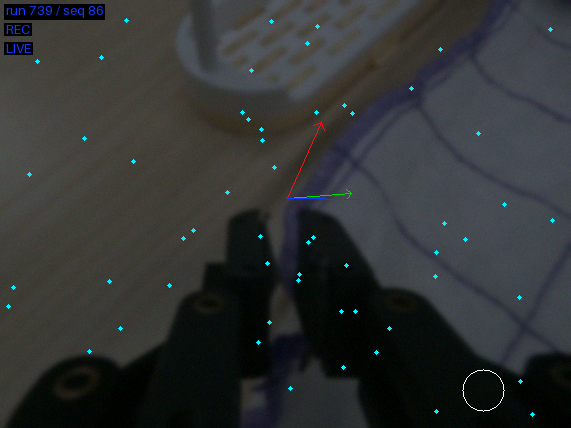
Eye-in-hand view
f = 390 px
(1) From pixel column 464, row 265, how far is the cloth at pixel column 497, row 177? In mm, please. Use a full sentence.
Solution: The distance of pixel column 464, row 265 from the cloth at pixel column 497, row 177 is about 46 mm.
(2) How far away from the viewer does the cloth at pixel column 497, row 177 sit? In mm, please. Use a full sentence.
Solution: The photo places the cloth at pixel column 497, row 177 at a depth of 155 mm.
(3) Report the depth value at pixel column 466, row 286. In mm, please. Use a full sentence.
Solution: The camera is separated from pixel column 466, row 286 by 124 mm.
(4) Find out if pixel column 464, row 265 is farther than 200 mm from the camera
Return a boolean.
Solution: false
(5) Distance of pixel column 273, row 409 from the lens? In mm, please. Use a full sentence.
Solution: The camera is separated from pixel column 273, row 409 by 98 mm.
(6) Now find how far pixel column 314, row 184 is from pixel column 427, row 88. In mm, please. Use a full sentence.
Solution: Pixel column 427, row 88 and pixel column 314, row 184 are 76 mm apart.
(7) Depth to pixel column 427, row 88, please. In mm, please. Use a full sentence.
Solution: The camera is separated from pixel column 427, row 88 by 181 mm.
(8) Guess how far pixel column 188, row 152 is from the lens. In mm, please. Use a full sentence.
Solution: The estimated depth of pixel column 188, row 152 from the camera is 162 mm.
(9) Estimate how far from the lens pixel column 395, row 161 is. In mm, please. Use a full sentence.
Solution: In this image, the depth of pixel column 395, row 161 is roughly 160 mm.
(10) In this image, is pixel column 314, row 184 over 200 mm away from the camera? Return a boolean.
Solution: false
